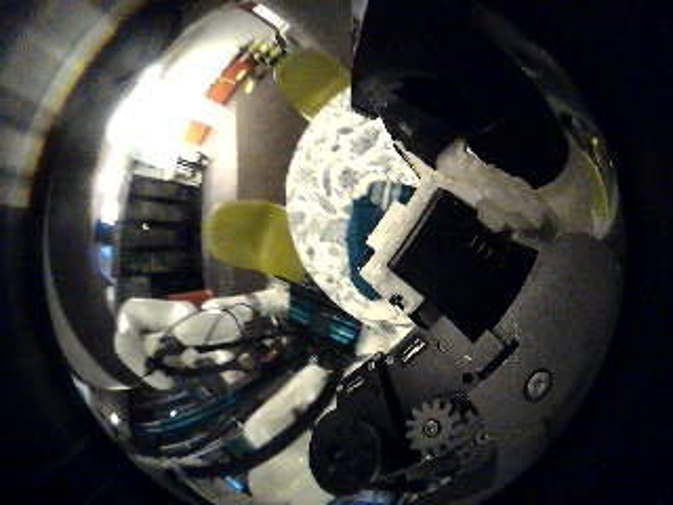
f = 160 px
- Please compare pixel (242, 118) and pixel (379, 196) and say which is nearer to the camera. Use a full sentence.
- Of pixel (379, 196) and pixel (242, 118), the one nearer the lens is pixel (379, 196).
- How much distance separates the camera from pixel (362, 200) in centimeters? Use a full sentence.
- As far as I can tell, pixel (362, 200) is 39.8 cm from the camera.
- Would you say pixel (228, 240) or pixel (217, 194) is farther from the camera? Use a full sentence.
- Comparing pixel (228, 240) with pixel (217, 194), the object at greater depth is pixel (217, 194).
